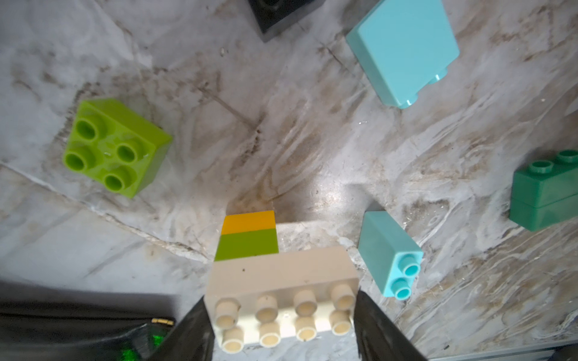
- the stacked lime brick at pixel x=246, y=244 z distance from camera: 10.4 cm
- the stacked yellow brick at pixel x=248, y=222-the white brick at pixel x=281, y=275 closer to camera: The white brick
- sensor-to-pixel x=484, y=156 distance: 12.8 cm
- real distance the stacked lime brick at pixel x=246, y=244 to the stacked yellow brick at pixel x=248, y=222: 1.8 cm
